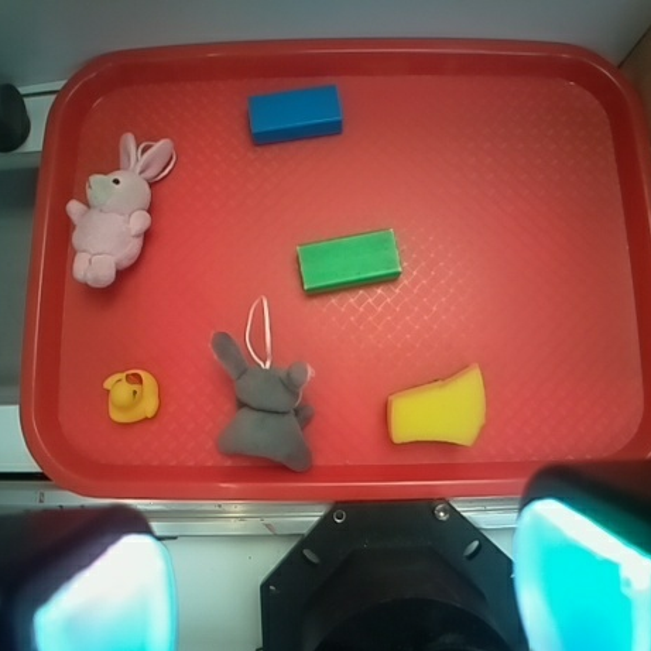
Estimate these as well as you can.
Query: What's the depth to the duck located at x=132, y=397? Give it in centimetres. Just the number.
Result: 27.2
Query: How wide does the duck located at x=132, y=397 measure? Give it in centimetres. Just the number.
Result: 3.0
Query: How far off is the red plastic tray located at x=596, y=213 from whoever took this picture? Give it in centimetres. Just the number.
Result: 29.8
